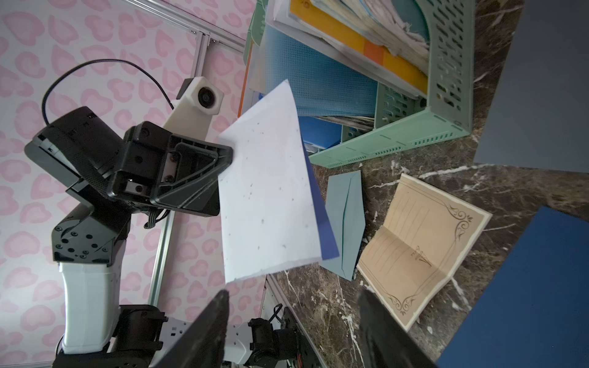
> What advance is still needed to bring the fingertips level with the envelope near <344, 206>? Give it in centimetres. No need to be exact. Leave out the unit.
35
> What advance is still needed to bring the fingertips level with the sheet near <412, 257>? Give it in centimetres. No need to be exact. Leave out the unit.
18
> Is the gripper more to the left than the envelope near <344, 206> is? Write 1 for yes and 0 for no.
1
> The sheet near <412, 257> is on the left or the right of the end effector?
right
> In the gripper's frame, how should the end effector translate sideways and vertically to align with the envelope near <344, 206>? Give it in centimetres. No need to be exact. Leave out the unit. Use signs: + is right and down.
(12, 17)
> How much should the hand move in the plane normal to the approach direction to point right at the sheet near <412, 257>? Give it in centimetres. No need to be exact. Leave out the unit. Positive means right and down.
(18, 15)
